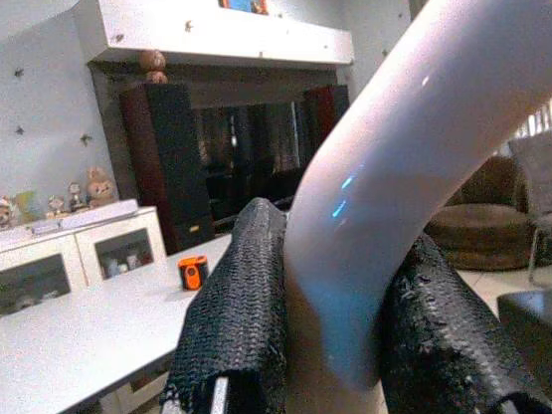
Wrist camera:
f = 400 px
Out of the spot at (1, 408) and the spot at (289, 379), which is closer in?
The spot at (289, 379)
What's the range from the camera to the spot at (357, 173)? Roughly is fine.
64mm
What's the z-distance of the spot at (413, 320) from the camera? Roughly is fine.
62mm
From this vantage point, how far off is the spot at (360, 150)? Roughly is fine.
64mm
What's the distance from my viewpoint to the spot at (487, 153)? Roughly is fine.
65mm
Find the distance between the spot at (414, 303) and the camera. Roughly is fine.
63mm
